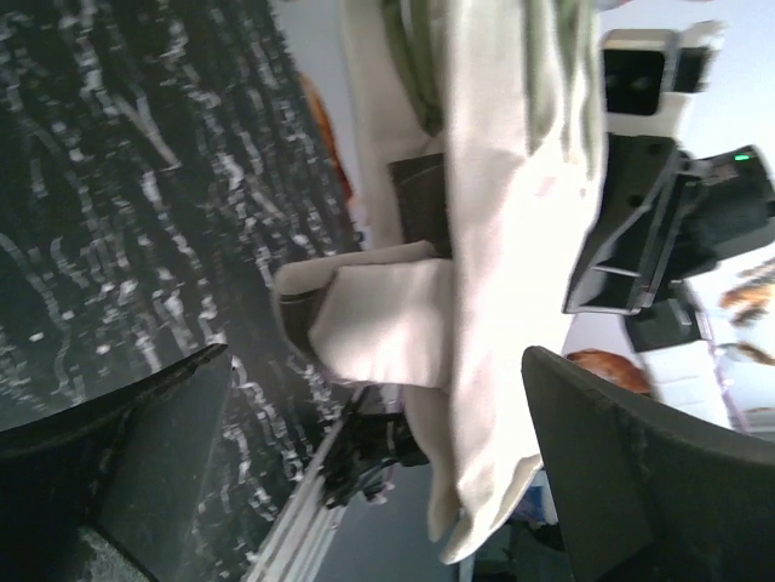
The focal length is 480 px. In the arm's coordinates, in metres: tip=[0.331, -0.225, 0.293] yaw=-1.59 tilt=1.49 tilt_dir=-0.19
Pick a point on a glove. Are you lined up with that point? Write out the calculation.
Glove: at (497, 243)
Where the gripper would land if lowered straight down: (339, 361)
Offset right in the image ≈ 0.008 m
Offset up in the image ≈ 0.036 m
Image right, in the arm's axes = (cos(yaw), sin(yaw)) = (cos(-1.59), sin(-1.59)) = (-0.019, -1.000)
Image up, in the arm's axes = (-sin(yaw), cos(yaw)) = (1.000, -0.019)
Move = offset right * image right + offset up * image up = 0.008 * (-0.019, -1.000) + 0.036 * (1.000, -0.019) = (0.036, -0.009) m
Goal = tip + move = (0.331, -0.225) + (0.036, -0.009) = (0.367, -0.234) m
Distance to move = sqrt(0.036^2 + (-0.009)^2) = 0.037 m
Lined up (within 0.02 m)? 0.037 >= 0.02, so no
